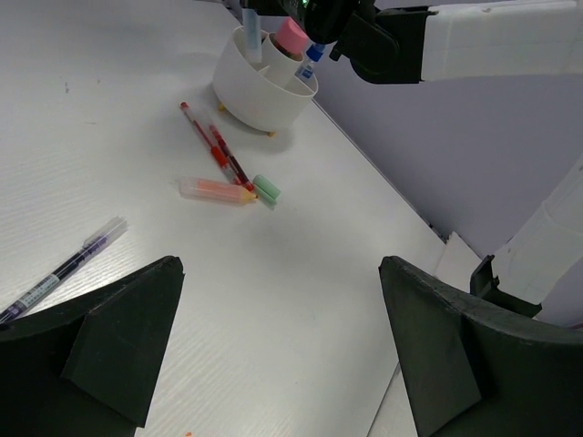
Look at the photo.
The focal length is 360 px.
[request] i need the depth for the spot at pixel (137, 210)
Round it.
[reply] 37 cm.
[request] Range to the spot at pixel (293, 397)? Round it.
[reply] 35 cm or so.
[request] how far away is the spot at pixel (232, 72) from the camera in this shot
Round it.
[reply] Its depth is about 50 cm.
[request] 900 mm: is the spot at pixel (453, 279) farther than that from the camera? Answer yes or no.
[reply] no
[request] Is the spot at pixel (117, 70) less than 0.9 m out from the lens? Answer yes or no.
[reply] yes
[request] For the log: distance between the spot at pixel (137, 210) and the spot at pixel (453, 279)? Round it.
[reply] Around 54 cm, point to point.
